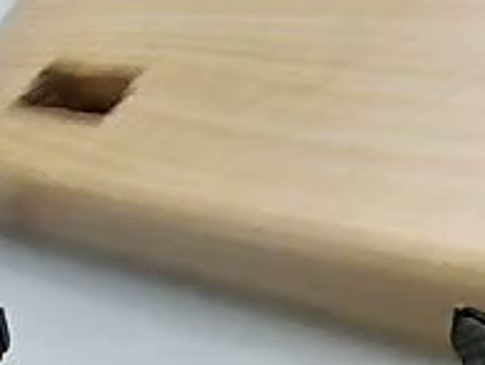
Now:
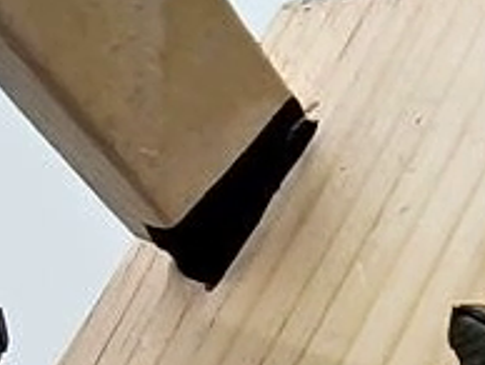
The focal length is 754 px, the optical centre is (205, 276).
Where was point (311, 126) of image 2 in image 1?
moved
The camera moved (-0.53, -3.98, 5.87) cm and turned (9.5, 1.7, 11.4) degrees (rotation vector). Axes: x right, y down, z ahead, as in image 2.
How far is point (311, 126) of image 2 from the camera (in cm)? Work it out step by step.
Match in image 1: it moved, so can't triangulate
Depth ≈ 16.3 cm
